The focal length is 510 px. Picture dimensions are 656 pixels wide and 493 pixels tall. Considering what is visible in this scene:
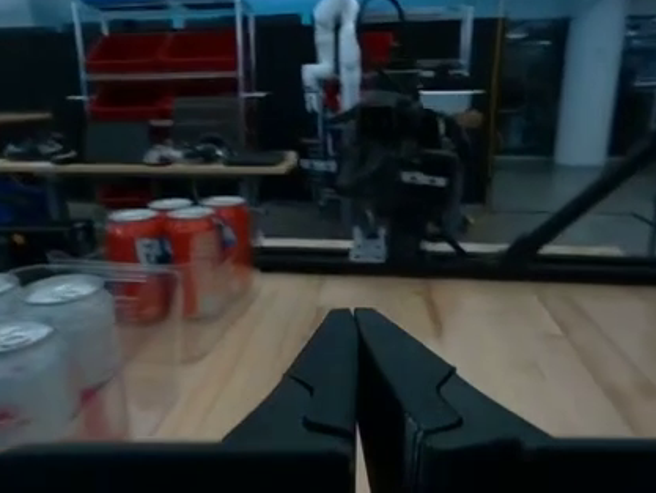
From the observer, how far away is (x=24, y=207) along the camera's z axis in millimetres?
3068

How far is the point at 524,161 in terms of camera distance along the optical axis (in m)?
4.60

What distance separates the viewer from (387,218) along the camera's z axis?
29.17 inches

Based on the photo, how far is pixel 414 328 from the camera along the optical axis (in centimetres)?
58.5

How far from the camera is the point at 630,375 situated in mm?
488

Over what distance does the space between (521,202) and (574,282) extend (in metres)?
3.91

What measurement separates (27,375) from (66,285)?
0.10 m

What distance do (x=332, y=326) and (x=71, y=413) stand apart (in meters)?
0.27

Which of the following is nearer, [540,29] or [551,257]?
[551,257]

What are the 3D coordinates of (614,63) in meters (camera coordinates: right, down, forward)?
(2.399, -1.533, 4.374)

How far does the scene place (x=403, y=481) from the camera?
6.9cm

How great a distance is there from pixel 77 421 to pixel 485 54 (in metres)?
4.67

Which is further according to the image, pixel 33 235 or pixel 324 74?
pixel 324 74

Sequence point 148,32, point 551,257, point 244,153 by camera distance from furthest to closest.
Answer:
point 148,32, point 244,153, point 551,257

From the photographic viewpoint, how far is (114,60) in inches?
139.22

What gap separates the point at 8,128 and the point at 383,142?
3720mm

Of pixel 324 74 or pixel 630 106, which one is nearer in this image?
pixel 324 74

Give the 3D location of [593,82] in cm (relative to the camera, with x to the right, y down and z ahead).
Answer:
(225.2, -139.0, 441.8)

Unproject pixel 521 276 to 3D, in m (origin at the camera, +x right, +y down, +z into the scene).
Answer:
(0.273, 0.042, 0.734)

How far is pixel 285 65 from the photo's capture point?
366.1 cm

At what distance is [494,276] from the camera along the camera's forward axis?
0.74 m

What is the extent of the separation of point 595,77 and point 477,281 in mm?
4465

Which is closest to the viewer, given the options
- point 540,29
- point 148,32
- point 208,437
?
point 208,437
